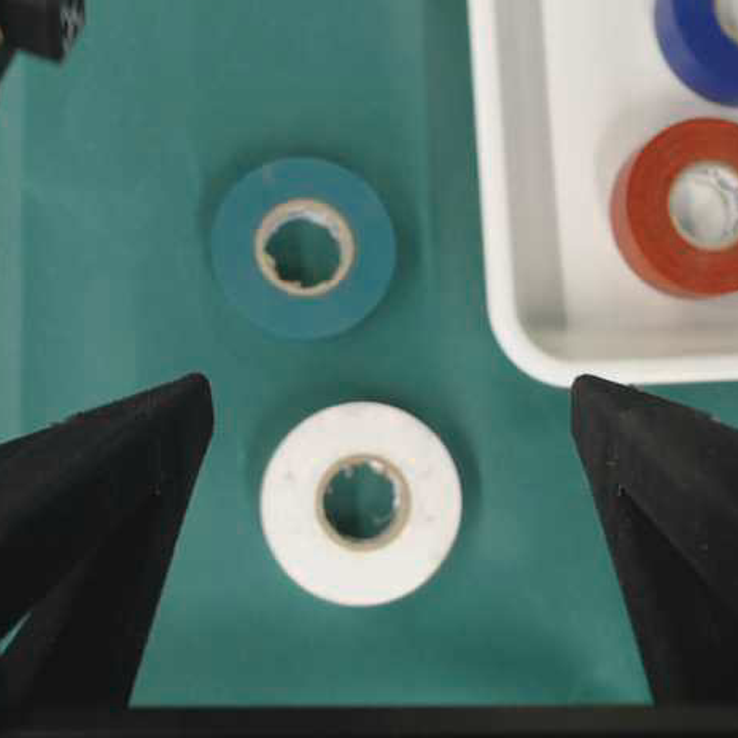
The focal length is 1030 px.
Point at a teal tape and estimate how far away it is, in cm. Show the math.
Position in the image: (290, 182)
Edge pixels: (212, 248), (395, 248)
Span in the image = 395 - 212 = 183 px
Physical span ≈ 6.9 cm
Distance from the camera = focal length * physical span / span in the image = 1030 * 6.9 / 183 = 38.8 cm
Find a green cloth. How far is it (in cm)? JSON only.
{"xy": [201, 78], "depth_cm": 40.7}
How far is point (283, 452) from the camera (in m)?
0.382
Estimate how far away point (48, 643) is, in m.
0.119
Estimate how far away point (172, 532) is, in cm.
14.7
